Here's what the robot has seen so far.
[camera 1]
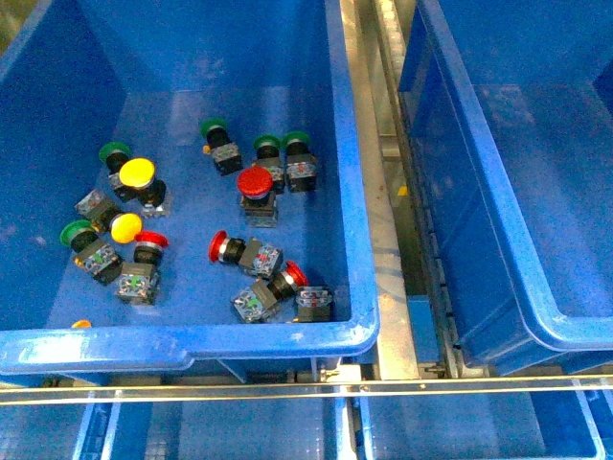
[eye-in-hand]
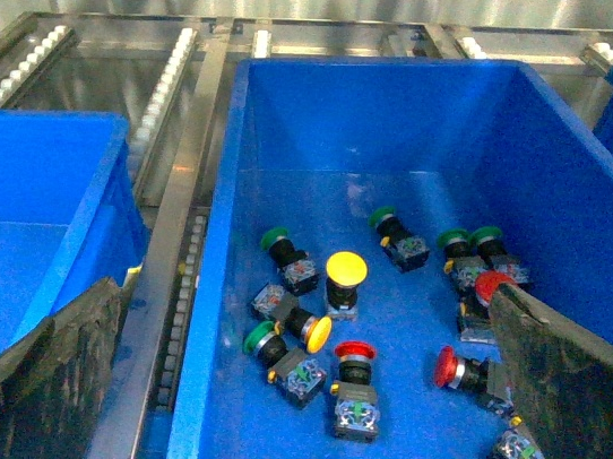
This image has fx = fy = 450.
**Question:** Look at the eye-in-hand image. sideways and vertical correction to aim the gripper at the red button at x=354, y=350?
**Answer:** Right: 8.1 centimeters, down: 26.9 centimeters

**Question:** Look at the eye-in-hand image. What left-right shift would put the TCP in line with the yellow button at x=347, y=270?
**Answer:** Right: 8.1 centimeters

